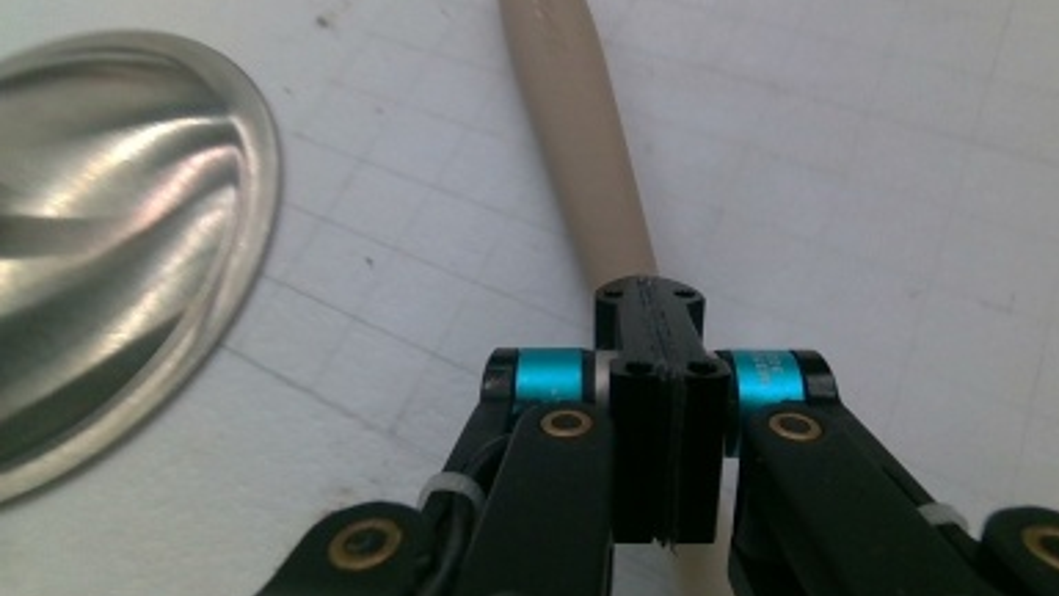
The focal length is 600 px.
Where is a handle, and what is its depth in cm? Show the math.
Pixel: (550, 31)
Endpoints: (535, 134), (615, 112)
Span in pixels = √((615 - 535)² + (134 - 112)²) = 83 px
Actual span ≈ 2.1 cm
Distance = focal length · actual span / span in pixels = 600 · 2.1 / 83 = 15.2 cm
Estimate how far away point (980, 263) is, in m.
0.131
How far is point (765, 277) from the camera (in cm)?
13.6
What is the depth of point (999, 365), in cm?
12.3
